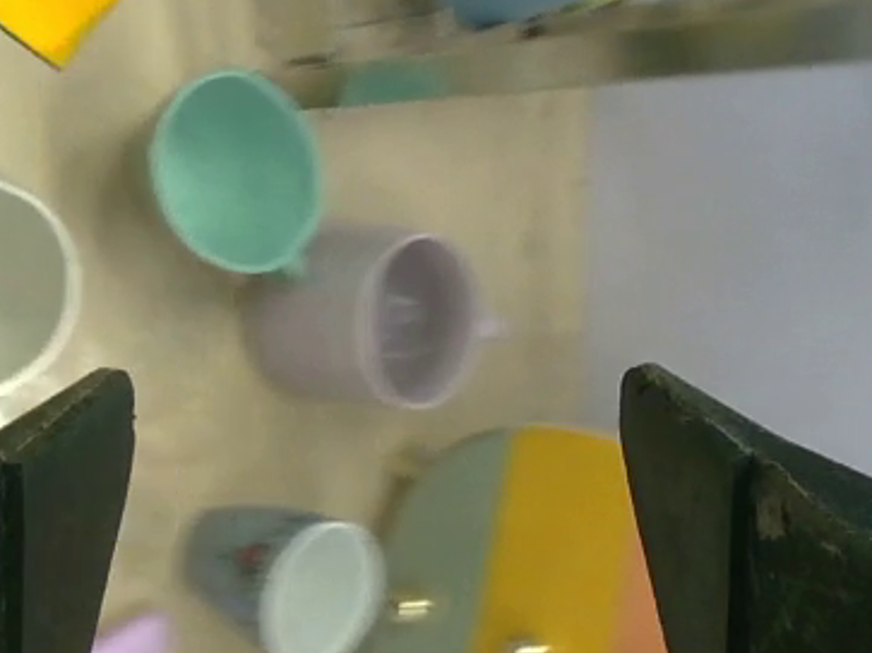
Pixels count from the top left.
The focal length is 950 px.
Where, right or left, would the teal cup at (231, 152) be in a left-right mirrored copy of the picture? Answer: Right
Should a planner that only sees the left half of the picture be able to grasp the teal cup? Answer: Yes
